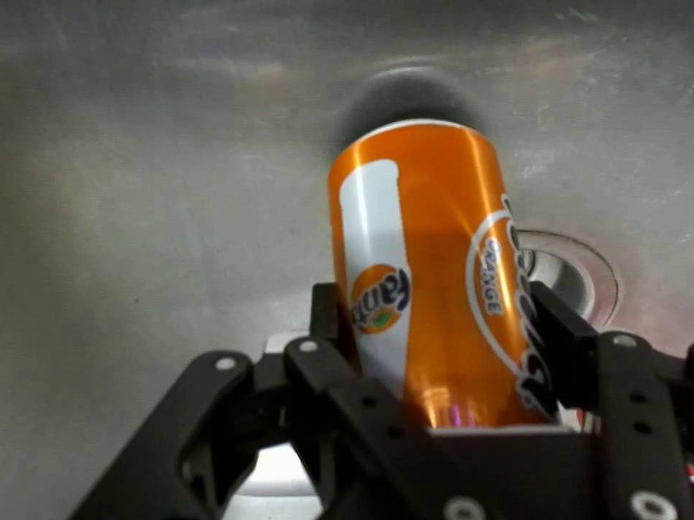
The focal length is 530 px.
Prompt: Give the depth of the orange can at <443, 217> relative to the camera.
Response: 14.2 cm

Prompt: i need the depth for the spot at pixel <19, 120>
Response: 15.1 cm

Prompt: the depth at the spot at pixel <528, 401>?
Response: 12.9 cm

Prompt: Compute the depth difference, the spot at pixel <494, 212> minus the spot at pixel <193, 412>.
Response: 4.7 cm

